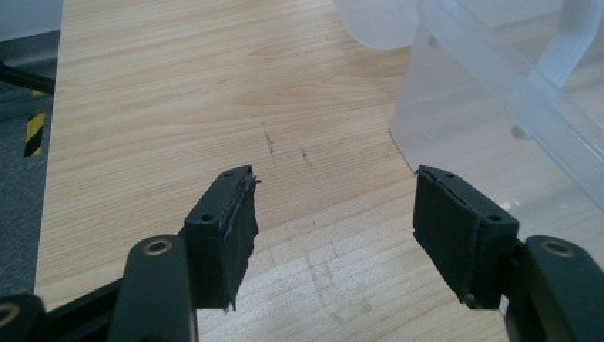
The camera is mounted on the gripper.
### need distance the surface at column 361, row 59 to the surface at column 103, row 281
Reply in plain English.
My estimate is 0.243 metres.

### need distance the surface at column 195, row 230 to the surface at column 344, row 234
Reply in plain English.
My estimate is 0.125 metres.

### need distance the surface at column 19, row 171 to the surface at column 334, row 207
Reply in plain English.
My estimate is 1.121 metres.

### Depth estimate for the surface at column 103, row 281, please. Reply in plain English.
I'd say 0.170 metres.

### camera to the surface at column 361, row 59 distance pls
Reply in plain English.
Around 0.263 metres.

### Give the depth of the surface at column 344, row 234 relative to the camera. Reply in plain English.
I'd estimate 0.182 metres.

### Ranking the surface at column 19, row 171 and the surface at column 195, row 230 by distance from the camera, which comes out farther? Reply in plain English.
That's the surface at column 19, row 171.

